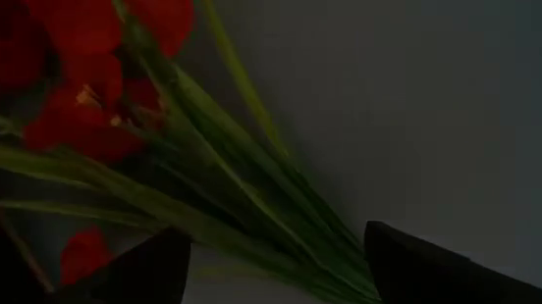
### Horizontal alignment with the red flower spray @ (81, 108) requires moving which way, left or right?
The answer is left.

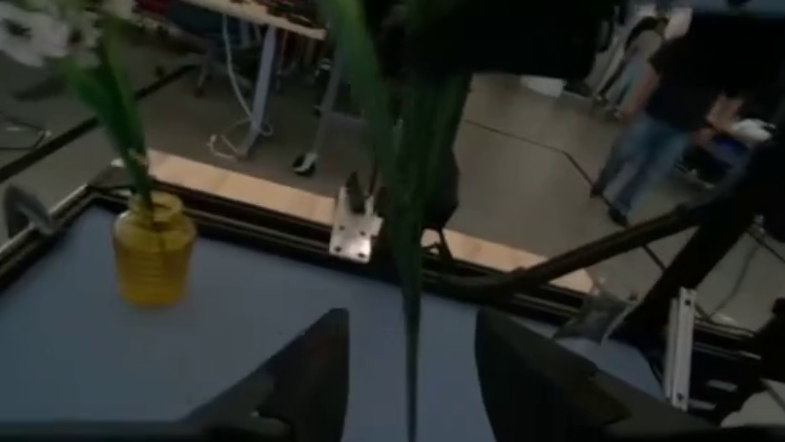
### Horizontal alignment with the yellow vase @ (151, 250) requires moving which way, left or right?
The answer is left.

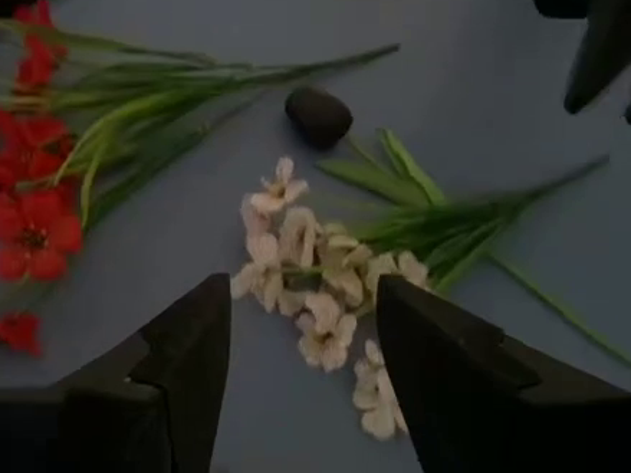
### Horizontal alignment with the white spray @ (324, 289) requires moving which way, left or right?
The answer is right.

